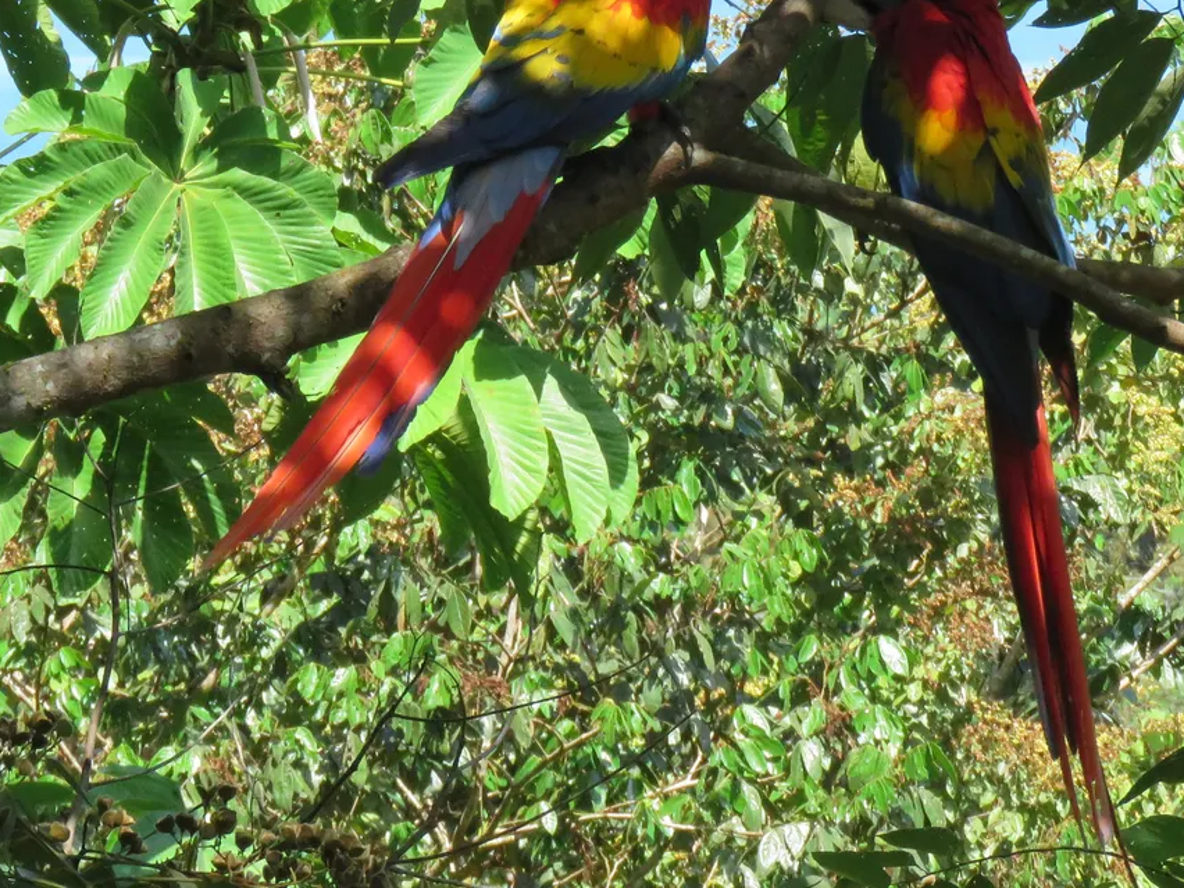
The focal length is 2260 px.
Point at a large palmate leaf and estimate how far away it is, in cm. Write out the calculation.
Pixel: (167, 202)
Edge pixels: (0, 177), (331, 227)
Size in pixels = sqrt((331 - 0)**2 + (227 - 177)**2) = 335 px
Actual size ~ 34.0 cm
Distance from the camera = focal length * actual size / size in pixels = 2260 * 34.0 / 335 = 229.4 cm
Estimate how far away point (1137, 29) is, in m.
2.241
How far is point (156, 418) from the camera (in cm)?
229.0
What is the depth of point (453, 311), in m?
1.930
